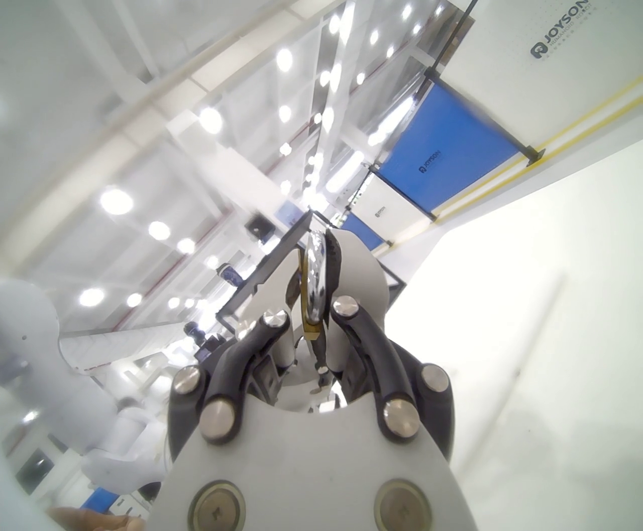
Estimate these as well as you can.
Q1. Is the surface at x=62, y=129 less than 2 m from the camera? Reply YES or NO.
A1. NO.

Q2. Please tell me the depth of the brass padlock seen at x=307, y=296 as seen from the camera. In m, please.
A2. Roughly 0.11 m.

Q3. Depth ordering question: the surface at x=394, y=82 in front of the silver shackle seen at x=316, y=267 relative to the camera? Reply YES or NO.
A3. NO.

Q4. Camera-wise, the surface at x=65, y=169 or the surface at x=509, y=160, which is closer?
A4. The surface at x=509, y=160.

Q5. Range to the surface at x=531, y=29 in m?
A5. Roughly 1.31 m.

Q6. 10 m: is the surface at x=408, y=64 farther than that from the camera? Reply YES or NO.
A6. NO.

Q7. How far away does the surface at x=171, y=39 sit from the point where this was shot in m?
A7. Roughly 2.77 m.

